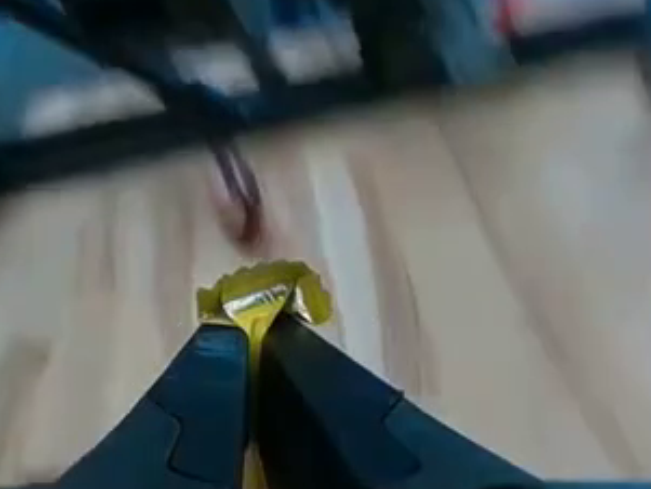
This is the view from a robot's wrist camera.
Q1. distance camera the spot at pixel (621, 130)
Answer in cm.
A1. 51.1 cm, roughly.

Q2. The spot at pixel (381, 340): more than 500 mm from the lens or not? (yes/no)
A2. No.

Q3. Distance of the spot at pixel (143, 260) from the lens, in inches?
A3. Looks like 18.7 in.

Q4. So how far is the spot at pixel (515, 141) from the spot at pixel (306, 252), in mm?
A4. Looks like 176 mm.

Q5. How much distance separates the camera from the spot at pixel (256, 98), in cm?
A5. 57.9 cm from the camera.

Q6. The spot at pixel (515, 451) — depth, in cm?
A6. I'd estimate 32.7 cm.

